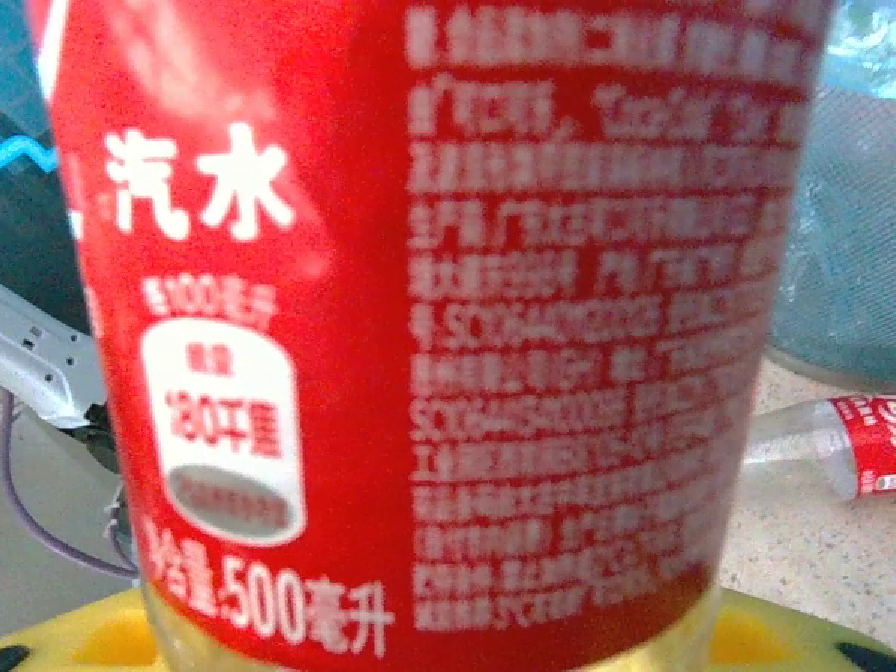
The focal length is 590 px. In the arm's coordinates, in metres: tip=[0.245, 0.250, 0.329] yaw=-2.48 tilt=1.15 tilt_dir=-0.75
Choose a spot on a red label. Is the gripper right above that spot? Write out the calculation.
Red label: pixel (868, 416)
Where the gripper would land: (426, 584)
Offset right in the image ≈ 0.170 m
Offset up in the image ≈ 0.145 m
Image right, in the arm's axes = (cos(yaw), sin(yaw)) = (cos(-2.48), sin(-2.48)) = (-0.789, -0.614)
Image up, in the arm's axes = (-sin(yaw), cos(yaw)) = (0.614, -0.789)
Move = offset right * image right + offset up * image up = 0.170 * (-0.789, -0.614) + 0.145 * (0.614, -0.789) = (-0.045, -0.219) m
Target = tip + move = (0.245, 0.250) + (-0.045, -0.219) = (0.200, 0.031) m
Length of the move = sqrt((-0.045)^2 + (-0.219)^2) = 0.224 m
Lined up (within 0.02 m)? 0.224 >= 0.02, so no
